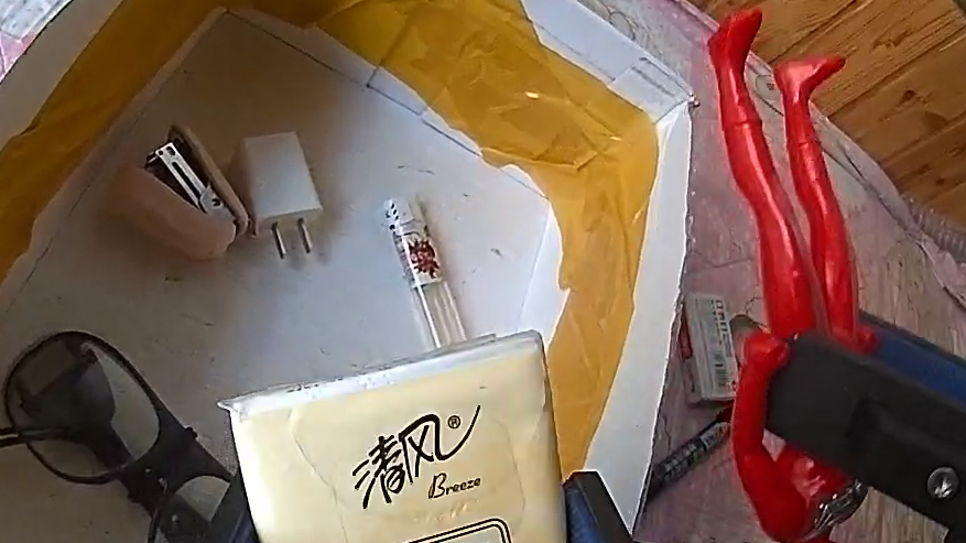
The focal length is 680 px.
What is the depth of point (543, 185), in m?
0.37
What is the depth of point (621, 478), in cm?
20.5
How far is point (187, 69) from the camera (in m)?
0.31
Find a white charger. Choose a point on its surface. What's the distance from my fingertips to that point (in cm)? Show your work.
Where the fingertips would meet: at (417, 484), depth ~ 13.1 cm
White charger: at (274, 180), depth ~ 29.3 cm
Ahead = object depth - fingertip depth = 29.3 - 13.1 = 16.2 cm
Right of the fingertips ~ -6.4 cm
Down from the fingertips ~ -9.2 cm
Total distance = sqrt(ahead**2 + right**2 + down**2) = sqrt(16.2**2 + (-6.4)**2 + (-9.2)**2) = 19.7 cm
